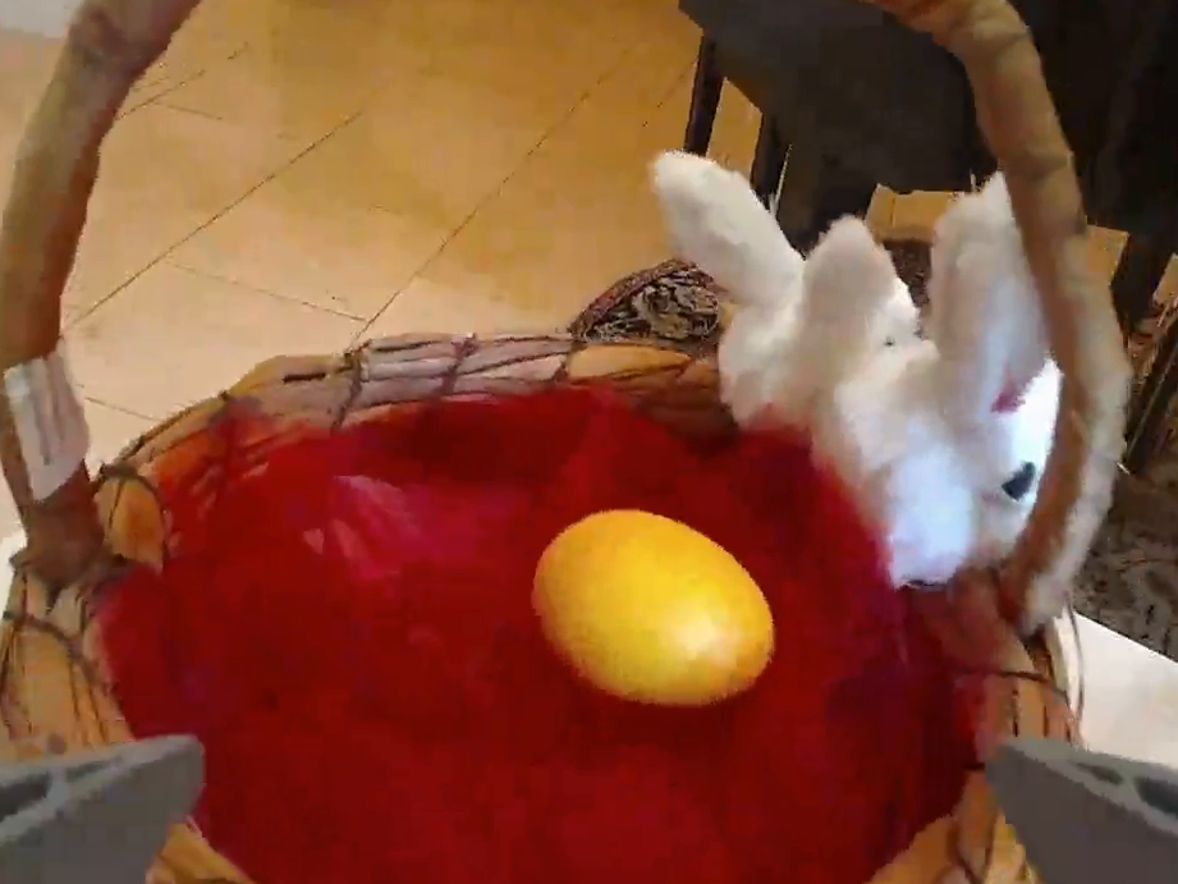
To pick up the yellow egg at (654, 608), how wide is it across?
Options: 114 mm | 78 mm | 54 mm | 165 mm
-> 54 mm
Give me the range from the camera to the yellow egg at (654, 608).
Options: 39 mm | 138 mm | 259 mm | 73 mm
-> 259 mm
